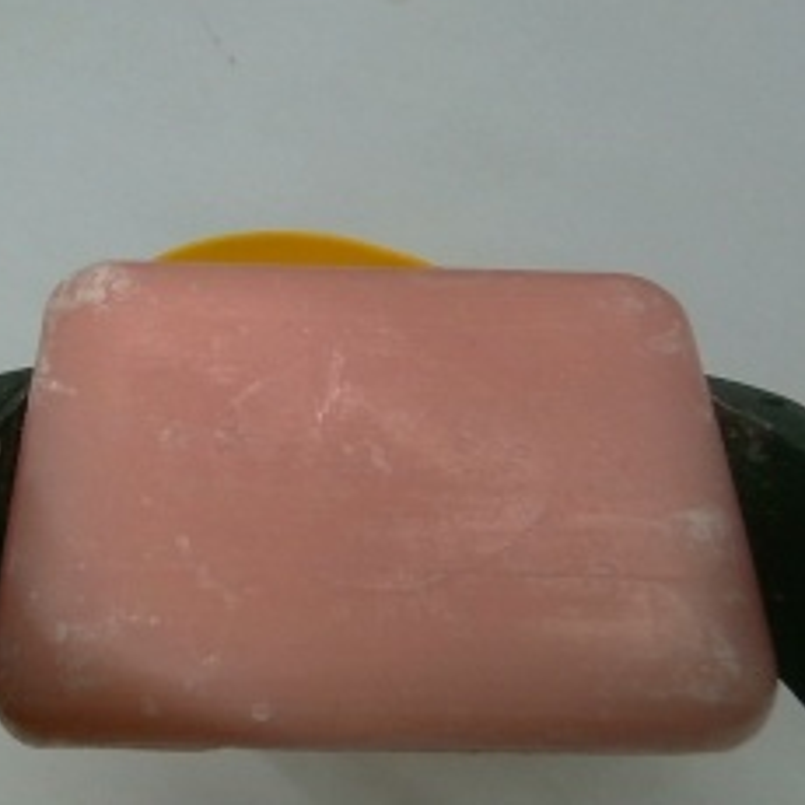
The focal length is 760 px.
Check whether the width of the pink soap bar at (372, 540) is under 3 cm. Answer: no
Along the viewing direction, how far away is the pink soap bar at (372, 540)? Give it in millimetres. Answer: It's 72 mm away.
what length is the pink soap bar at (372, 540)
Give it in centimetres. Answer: Estimated 7.2 cm.
